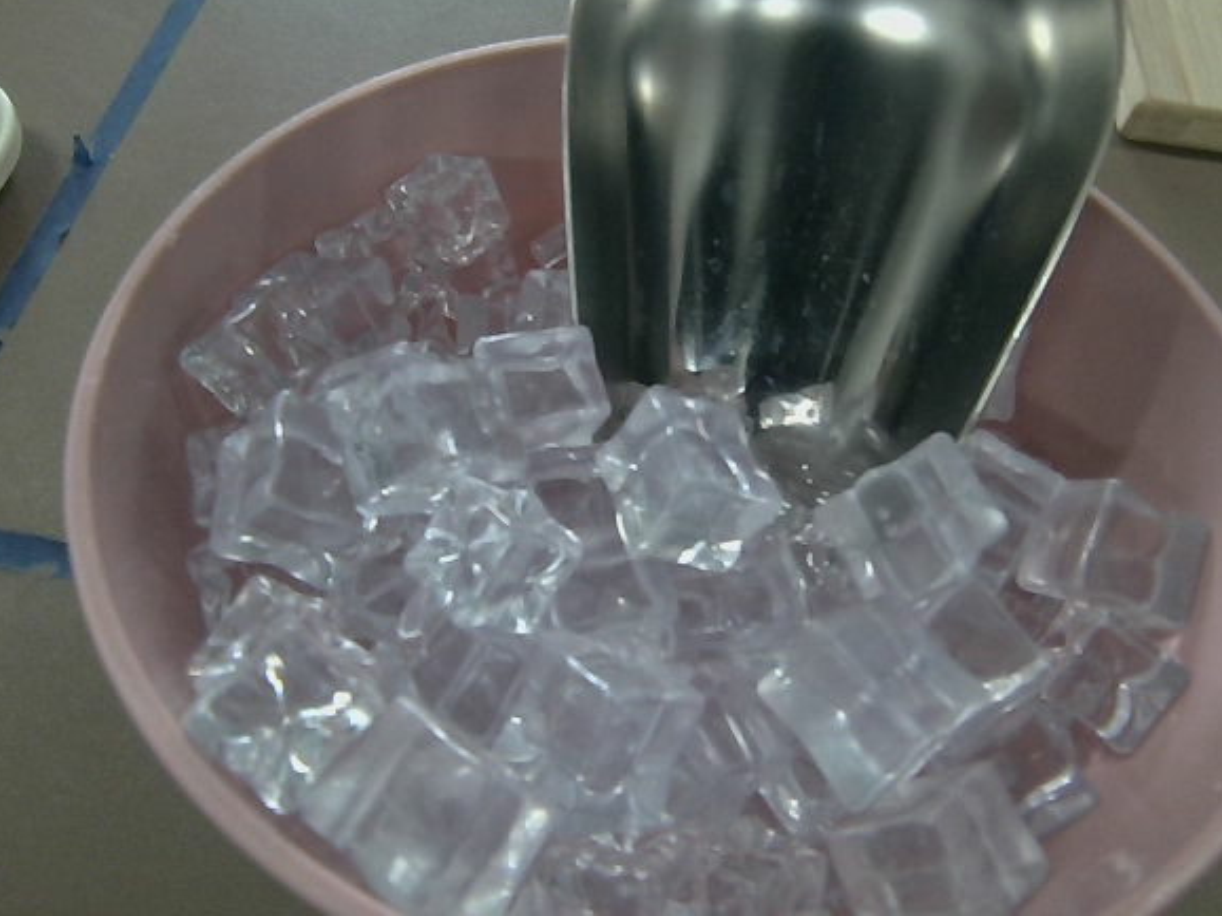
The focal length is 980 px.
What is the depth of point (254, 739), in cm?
15.9
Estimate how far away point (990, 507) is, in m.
0.187
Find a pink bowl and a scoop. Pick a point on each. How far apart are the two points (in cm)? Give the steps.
Pink bowl: at (1147, 393), depth ≈ 20.7 cm
Scoop: at (841, 104), depth ≈ 18.7 cm
Gap in the image plane ≈ 8.7 cm
Depth gap = 20.7 - 18.7 = 2.0 cm
Total distance = √(gap in the image plane² + depth gap²) = √(8.7² + 2.0²) = 8.9 cm
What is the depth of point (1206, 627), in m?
0.185
